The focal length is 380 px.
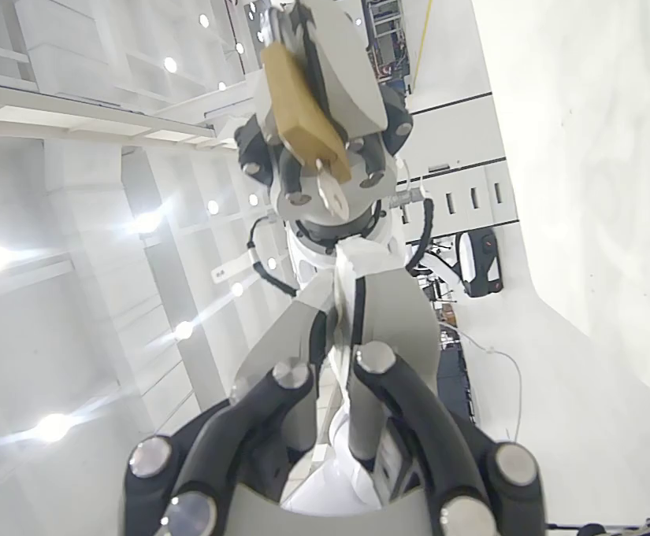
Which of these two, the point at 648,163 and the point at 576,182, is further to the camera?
the point at 576,182

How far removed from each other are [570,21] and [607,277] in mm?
225

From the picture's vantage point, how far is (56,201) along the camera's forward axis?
294.7 centimetres

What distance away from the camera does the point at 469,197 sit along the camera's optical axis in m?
1.837

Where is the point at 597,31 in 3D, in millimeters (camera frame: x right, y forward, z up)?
(202, 269, 175)

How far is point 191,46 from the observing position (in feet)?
15.182

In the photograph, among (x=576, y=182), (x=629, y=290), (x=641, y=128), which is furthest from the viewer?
(x=576, y=182)

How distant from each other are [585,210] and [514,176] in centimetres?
19.7

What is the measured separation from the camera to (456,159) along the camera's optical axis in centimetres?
182.4

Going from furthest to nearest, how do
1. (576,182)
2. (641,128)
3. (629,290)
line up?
(576,182), (629,290), (641,128)

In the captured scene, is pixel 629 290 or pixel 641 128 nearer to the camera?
pixel 641 128

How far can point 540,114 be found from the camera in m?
0.407

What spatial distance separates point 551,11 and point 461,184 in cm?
159.0

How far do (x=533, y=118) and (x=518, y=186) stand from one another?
5.01 inches

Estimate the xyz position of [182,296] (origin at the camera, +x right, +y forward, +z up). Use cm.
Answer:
(-155.9, 418.8, -29.8)

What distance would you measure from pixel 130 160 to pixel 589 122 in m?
4.277

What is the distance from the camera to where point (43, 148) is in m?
2.925

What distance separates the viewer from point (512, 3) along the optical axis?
401 mm

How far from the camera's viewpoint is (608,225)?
326mm

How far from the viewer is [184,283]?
4177 millimetres

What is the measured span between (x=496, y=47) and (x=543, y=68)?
0.141 m

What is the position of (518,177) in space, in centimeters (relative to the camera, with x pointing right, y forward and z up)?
(27.3, 52.8, 12.8)
